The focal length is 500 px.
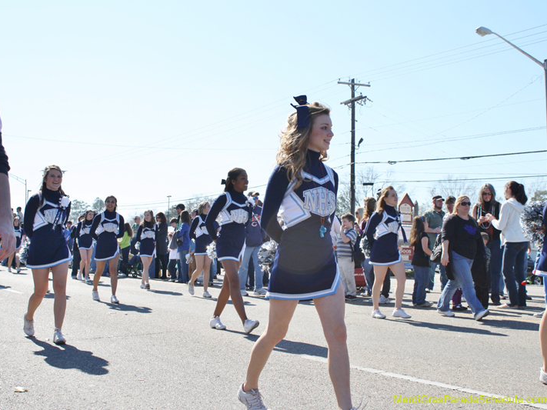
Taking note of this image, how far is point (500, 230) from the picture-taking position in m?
9.21

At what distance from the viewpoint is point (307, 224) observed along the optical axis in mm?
3101

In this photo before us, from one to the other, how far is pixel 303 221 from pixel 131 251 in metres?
19.2

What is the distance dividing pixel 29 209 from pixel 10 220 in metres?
4.24

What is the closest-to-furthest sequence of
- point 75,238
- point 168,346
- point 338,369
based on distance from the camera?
point 338,369, point 168,346, point 75,238

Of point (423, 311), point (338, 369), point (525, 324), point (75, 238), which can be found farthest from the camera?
point (75, 238)

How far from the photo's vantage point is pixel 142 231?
13.9m

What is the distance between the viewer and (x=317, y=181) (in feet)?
10.4

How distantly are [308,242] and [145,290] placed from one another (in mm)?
10307

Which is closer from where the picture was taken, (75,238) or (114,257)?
(114,257)

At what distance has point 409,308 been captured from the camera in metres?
9.51

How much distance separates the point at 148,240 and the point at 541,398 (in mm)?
11472

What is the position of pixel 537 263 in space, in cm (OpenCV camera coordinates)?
(227, 50, 432)

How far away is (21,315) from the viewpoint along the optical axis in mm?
7636

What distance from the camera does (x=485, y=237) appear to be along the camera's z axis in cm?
987

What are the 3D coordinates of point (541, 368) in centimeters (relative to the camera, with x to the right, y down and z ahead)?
(226, 137, 423)

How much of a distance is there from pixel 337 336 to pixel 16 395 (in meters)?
2.59

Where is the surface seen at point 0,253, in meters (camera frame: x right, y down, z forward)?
(-1.24, 0.22, 2.30)

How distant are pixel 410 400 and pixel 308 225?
166cm

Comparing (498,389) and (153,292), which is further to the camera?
(153,292)

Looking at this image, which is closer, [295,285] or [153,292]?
[295,285]

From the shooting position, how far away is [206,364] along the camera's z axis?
15.7 feet

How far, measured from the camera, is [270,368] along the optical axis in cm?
465
